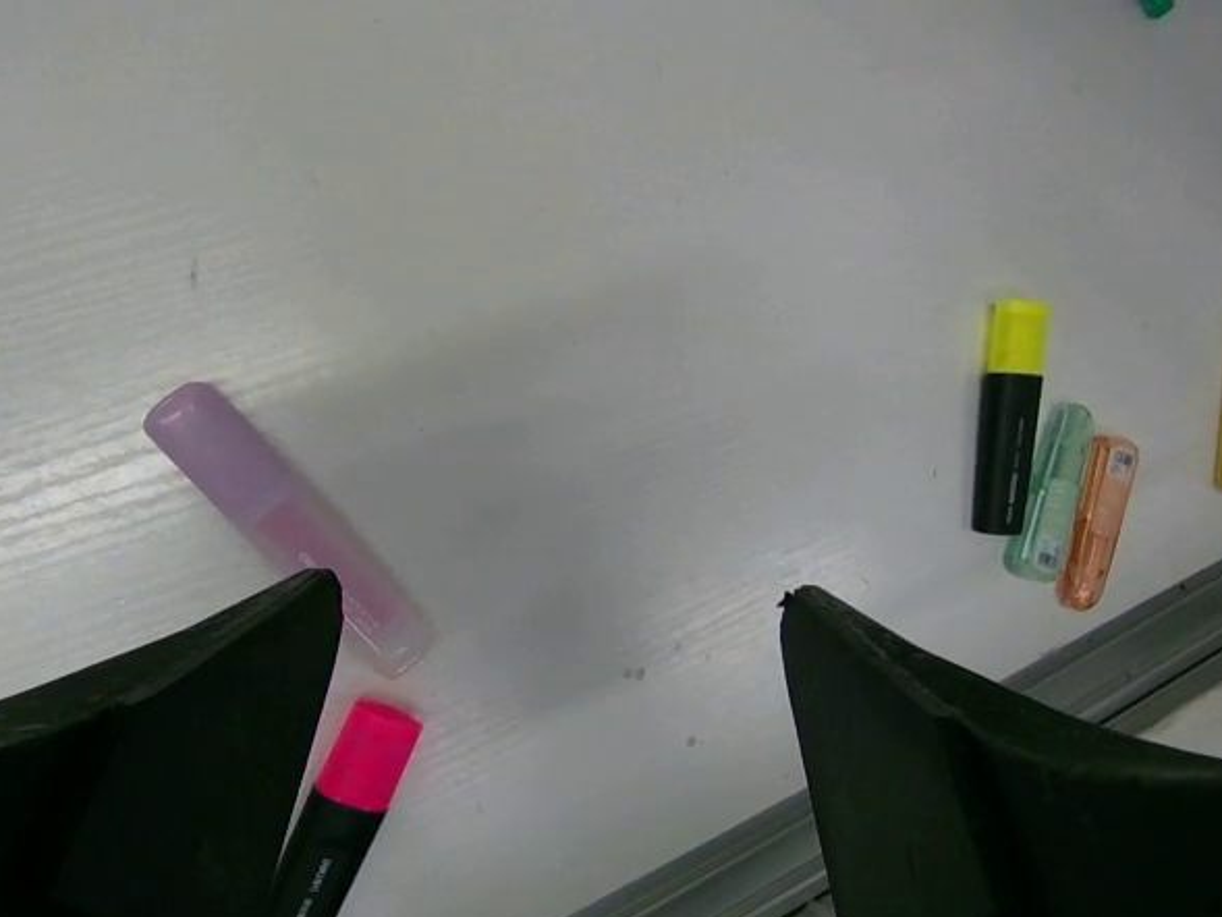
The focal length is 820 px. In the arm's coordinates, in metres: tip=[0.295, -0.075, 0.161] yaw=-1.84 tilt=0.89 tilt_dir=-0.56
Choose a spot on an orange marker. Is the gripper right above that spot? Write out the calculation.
Orange marker: pixel (1113, 465)
Spot straight below the gripper: (432, 534)
Offset right in the image ≈ 0.320 m
Offset up in the image ≈ 0.026 m
Image right, in the arm's axes = (cos(yaw), sin(yaw)) = (cos(-1.84), sin(-1.84)) = (-0.266, -0.964)
Image up, in the arm's axes = (-sin(yaw), cos(yaw)) = (0.964, -0.266)
Move = offset right × image right + offset up × image up = 0.320 × (-0.266, -0.964) + 0.026 × (0.964, -0.266) = (-0.060, -0.315) m
New position = tip + move = (0.295, -0.075) + (-0.060, -0.315) = (0.235, -0.390) m
Distance to move = √((-0.060)² + (-0.315)²) = 0.321 m
Lined up (within 0.02 m)? 0.321 ≥ 0.02, so no
